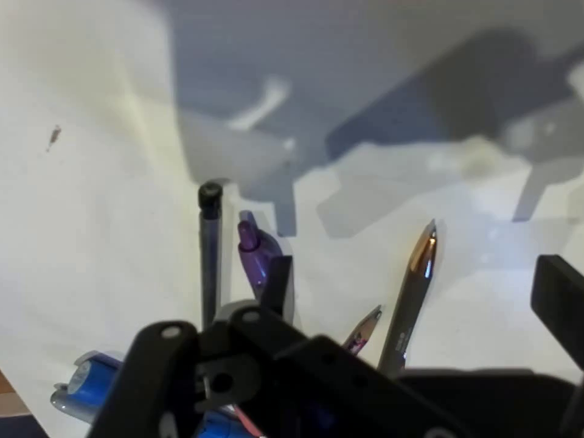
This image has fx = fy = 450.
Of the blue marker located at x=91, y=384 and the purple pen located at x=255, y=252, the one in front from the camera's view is the purple pen.
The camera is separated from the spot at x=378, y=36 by 126 mm.
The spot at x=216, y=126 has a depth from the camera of 144 mm.
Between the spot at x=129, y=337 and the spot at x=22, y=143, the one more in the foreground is the spot at x=22, y=143.
